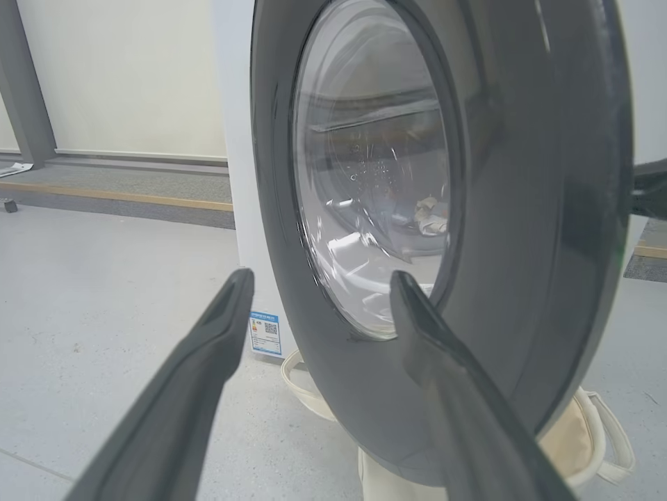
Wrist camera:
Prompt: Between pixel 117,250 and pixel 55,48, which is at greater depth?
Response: pixel 55,48

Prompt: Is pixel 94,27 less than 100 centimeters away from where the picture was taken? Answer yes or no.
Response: no

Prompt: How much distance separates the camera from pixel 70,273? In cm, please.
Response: 109 centimeters

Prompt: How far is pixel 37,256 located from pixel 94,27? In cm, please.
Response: 110 centimeters

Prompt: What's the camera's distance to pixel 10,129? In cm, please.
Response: 170 centimeters

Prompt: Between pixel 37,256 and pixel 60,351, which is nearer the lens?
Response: pixel 60,351

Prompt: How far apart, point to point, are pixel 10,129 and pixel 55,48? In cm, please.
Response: 51 centimeters

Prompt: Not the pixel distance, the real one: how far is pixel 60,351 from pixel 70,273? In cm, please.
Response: 41 centimeters

